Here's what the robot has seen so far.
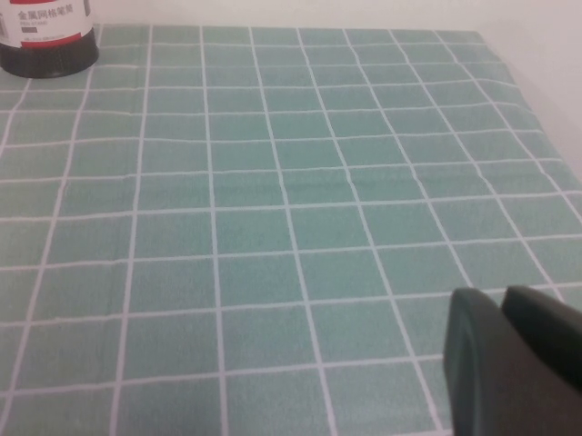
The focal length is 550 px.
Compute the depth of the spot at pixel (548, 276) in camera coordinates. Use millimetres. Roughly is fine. It's roughly 335 millimetres from the lens.
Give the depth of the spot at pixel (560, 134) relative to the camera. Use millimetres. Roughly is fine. Approximately 668 millimetres.
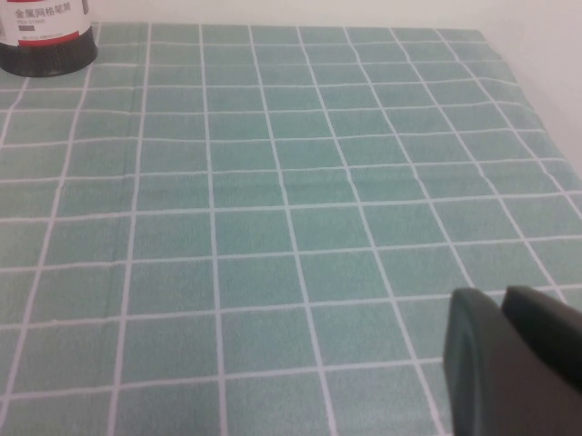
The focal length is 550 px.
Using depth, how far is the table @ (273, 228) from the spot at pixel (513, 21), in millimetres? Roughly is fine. approx 422 millimetres
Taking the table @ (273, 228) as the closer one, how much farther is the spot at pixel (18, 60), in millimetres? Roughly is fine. Roughly 106 millimetres farther from the camera.
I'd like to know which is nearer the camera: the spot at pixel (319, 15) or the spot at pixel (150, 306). Closer: the spot at pixel (150, 306)
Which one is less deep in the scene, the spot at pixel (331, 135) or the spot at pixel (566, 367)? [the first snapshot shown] It's the spot at pixel (566, 367).
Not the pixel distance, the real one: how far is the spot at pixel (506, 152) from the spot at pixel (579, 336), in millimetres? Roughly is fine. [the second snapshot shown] Best guess: 370 millimetres.
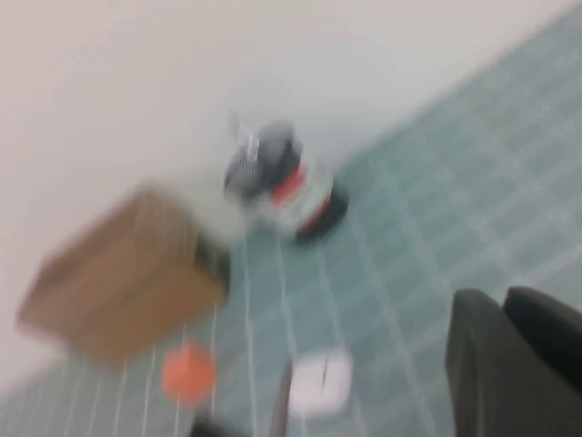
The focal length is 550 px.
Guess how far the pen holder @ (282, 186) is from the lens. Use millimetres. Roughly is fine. It's about 528 millimetres away.
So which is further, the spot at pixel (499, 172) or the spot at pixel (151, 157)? The spot at pixel (151, 157) is the more distant one.
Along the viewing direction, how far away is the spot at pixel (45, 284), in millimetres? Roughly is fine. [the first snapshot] Around 300 millimetres.
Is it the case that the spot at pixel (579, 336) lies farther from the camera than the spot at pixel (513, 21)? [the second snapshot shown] No
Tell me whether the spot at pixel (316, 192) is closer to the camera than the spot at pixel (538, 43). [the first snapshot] Yes
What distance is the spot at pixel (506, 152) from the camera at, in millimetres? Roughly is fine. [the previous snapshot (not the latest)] Maybe 428 millimetres.
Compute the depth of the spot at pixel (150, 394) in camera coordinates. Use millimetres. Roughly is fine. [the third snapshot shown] That's 553 millimetres.
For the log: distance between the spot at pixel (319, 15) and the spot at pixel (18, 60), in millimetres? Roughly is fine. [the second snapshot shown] Somewhere around 295 millimetres.
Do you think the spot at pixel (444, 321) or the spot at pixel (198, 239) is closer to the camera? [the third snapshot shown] It looks like the spot at pixel (444, 321) is nearer.
